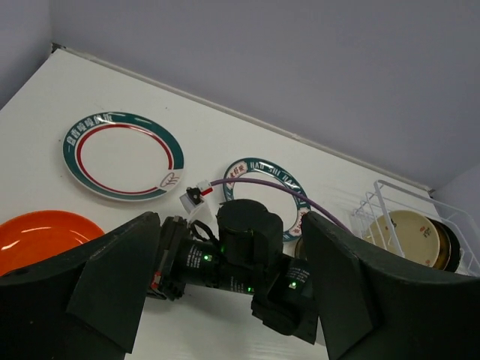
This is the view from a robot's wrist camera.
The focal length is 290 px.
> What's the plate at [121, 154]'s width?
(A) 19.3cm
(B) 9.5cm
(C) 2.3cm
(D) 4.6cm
A
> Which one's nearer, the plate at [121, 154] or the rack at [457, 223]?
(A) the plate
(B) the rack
A
